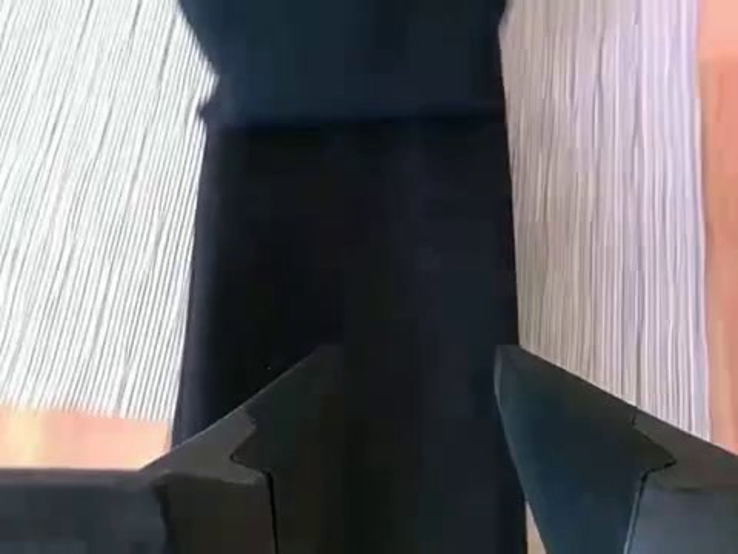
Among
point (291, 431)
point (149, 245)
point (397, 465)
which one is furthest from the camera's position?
point (149, 245)

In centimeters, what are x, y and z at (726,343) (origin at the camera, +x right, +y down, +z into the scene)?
(13.3, 2.5, 18.1)

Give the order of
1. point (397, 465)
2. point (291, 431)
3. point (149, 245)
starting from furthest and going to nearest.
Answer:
point (149, 245), point (397, 465), point (291, 431)

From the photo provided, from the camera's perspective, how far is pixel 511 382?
97 mm

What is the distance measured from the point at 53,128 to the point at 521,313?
197 millimetres

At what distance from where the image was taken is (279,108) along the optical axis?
19.2 centimetres

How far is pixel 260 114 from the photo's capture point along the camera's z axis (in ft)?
0.633

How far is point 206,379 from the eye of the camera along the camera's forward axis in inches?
6.80

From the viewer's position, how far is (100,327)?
0.180 meters

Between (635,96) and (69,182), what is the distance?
0.232m

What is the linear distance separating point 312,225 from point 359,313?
0.037m

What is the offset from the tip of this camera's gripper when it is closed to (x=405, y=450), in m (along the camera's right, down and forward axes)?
(0.001, 0.038, 0.057)

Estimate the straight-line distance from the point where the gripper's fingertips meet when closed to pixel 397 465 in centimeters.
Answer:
7.0

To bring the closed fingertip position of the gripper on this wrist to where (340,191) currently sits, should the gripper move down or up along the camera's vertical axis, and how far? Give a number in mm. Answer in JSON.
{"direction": "up", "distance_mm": 52}

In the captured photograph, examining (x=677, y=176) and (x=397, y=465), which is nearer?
(x=397, y=465)

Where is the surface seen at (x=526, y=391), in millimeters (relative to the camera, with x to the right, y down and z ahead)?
(28, 21, 89)

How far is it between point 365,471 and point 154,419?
0.076 m

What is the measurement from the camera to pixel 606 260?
0.617 feet

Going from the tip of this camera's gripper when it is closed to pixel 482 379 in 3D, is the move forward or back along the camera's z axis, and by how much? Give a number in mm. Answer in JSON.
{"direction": "forward", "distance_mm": 63}

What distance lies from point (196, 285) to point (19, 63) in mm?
124

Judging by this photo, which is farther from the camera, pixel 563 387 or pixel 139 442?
pixel 139 442

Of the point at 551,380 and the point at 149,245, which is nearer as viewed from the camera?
the point at 551,380

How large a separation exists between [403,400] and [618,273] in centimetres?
9.5

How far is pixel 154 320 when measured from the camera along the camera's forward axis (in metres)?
0.181

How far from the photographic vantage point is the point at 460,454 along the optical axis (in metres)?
0.166

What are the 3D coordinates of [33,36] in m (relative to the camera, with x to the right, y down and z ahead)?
(-0.140, -0.100, 0.208)

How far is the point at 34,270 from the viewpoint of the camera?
0.184 meters
